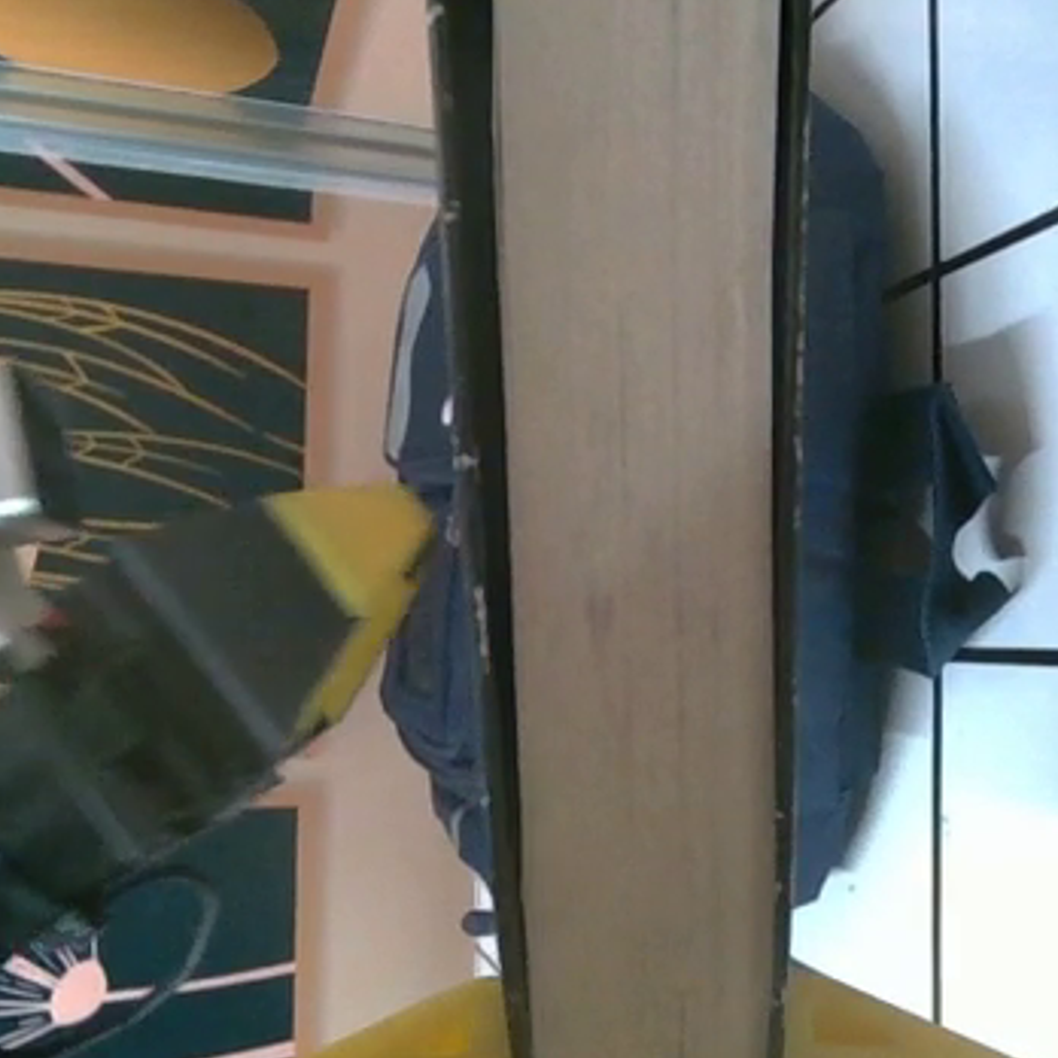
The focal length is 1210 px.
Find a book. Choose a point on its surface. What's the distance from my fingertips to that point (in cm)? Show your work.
Where the fingertips would meet: pixel (639, 1046), depth ≈ 9.3 cm
Book: pixel (624, 4), depth ≈ 5.5 cm
Ahead = object depth - fingertip depth = 5.5 - 9.3 = -3.8 cm
Right of the fingertips ≈ -0.2 cm
Down from the fingertips ≈ -6.2 cm
Distance = √(ahead² + right² + down²) = √((-3.8)² + (-0.2)² + (-6.2)²) = 7.3 cm
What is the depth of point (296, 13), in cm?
65.6
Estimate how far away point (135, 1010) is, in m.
0.762
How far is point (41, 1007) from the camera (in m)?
0.743
